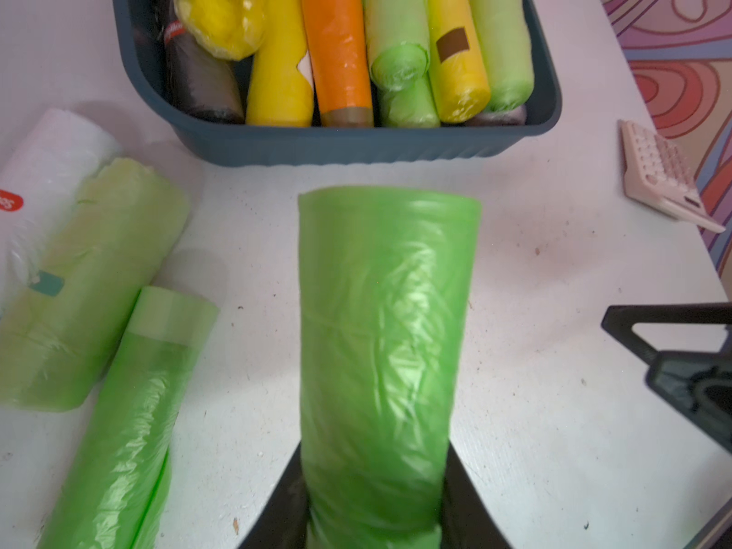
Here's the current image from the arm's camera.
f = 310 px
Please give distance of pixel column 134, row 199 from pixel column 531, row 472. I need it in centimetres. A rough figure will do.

37 centimetres

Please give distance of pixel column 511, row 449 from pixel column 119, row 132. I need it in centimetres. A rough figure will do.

41 centimetres

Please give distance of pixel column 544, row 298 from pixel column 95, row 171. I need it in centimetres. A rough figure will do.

39 centimetres

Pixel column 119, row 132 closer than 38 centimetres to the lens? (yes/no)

yes

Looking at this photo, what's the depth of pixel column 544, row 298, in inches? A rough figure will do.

13 inches

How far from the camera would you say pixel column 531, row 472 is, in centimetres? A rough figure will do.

28 centimetres

